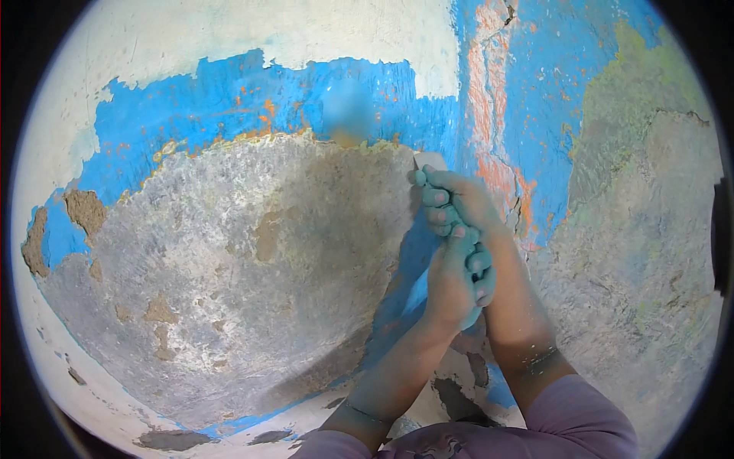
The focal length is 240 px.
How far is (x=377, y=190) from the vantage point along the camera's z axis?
0.266 m

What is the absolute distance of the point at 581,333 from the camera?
0.739 feet

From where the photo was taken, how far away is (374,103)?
209mm

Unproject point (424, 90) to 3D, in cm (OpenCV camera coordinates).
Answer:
(6.4, -17.7, 23.9)

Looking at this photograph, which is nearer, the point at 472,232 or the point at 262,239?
the point at 262,239

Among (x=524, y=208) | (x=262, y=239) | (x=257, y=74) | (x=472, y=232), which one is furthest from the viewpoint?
(x=524, y=208)

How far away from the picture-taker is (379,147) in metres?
0.240

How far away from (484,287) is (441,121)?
0.217m

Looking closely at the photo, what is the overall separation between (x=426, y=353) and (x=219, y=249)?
23.9cm

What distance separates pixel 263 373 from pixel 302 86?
35.1 centimetres

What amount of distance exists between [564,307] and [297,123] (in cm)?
40.8

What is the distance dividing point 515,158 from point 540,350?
26.0 centimetres

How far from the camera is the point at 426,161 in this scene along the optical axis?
281 millimetres

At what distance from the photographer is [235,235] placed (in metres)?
0.180

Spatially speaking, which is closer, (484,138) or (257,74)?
(257,74)

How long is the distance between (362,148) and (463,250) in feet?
0.473

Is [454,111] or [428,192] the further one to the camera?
[454,111]

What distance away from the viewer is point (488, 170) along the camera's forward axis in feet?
0.963

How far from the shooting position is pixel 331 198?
23.2 centimetres

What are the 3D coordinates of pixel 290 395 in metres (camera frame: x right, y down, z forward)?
(-0.146, 0.284, 0.334)

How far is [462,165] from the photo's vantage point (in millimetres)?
327

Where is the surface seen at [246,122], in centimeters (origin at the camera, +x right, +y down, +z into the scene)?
(-9.5, -8.7, 14.6)

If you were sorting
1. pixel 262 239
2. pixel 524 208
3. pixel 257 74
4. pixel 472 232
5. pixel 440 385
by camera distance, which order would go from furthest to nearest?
pixel 440 385 > pixel 524 208 > pixel 472 232 > pixel 262 239 > pixel 257 74
